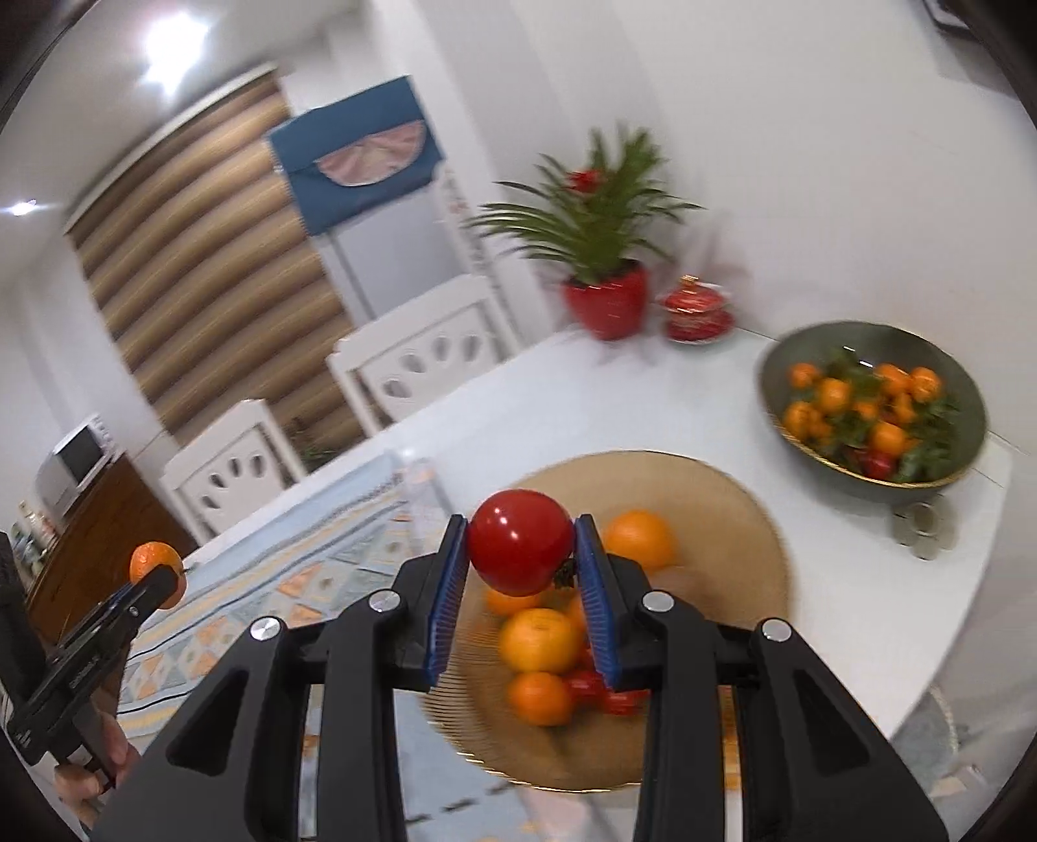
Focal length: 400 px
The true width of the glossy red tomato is 3.0 cm.
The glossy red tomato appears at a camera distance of 10.8 cm.
